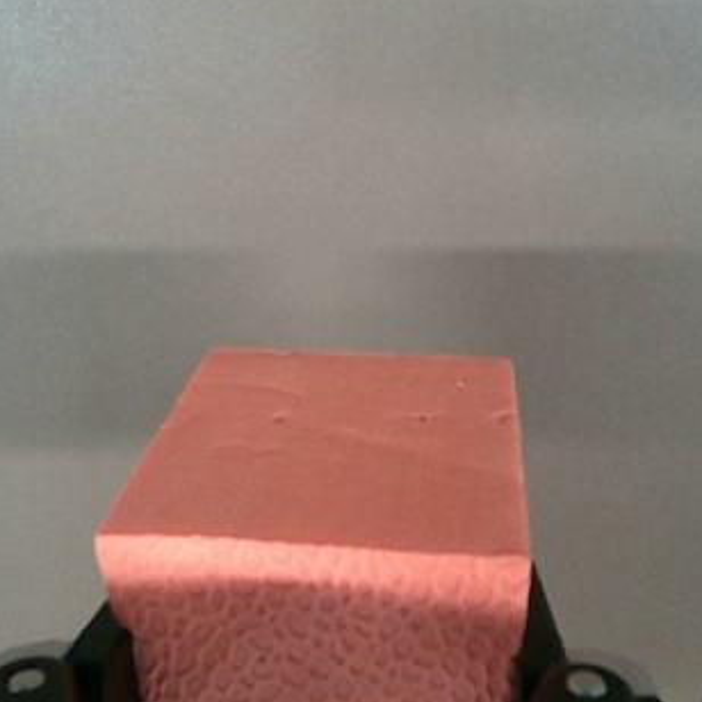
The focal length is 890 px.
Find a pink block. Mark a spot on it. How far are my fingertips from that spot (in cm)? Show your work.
Where the fingertips would meet: at (334, 626), depth ≈ 16.4 cm
Pink block: at (315, 543), depth ≈ 12.4 cm
Forward = object depth − fingertip depth = 12.4 − 16.4 = -4.0 cm
Right of the fingertips ≈ 0.0 cm
Down from the fingertips ≈ -2.7 cm
Total distance = √(forward² + right² + down²) = √((-4.0)² + 0.0² + (-2.7)²) = 4.8 cm
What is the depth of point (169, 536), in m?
0.124
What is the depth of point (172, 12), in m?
0.262
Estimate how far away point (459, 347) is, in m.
0.298
